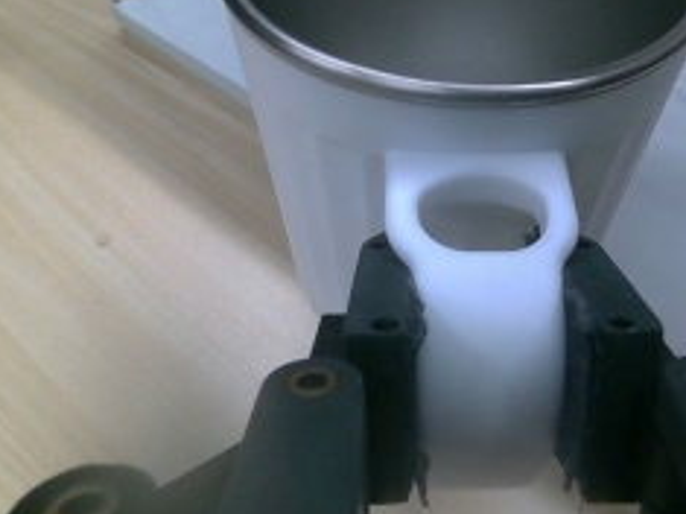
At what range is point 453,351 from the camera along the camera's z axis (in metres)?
0.08

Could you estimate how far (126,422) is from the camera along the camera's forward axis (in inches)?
8.02

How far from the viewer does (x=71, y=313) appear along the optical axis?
23.0 cm

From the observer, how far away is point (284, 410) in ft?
0.21

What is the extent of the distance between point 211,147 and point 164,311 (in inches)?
3.23

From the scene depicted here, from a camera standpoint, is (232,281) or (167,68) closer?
(232,281)

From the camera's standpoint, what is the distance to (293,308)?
8.83 inches

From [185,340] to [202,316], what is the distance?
10 millimetres

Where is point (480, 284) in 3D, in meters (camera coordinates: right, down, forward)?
(0.018, 0.004, 0.081)

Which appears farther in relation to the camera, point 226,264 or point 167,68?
point 167,68

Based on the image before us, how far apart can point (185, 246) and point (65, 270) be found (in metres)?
0.04

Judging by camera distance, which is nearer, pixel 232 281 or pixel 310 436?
pixel 310 436

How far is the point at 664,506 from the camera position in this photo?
6.7 cm

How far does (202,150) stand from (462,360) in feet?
0.72

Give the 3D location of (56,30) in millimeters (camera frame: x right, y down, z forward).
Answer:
(-144, -115, 338)

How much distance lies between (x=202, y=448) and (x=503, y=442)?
0.14 metres

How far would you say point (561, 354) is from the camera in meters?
0.08

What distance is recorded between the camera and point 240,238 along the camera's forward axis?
0.804 ft

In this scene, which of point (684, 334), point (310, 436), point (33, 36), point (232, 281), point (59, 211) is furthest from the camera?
point (33, 36)

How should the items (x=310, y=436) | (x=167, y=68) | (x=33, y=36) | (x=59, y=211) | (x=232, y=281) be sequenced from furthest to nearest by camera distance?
(x=33, y=36) → (x=167, y=68) → (x=59, y=211) → (x=232, y=281) → (x=310, y=436)

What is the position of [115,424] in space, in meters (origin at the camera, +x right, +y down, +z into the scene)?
(-0.068, 0.051, 0.204)

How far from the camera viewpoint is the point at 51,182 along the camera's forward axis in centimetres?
27.0

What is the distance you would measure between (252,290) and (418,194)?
0.15 m
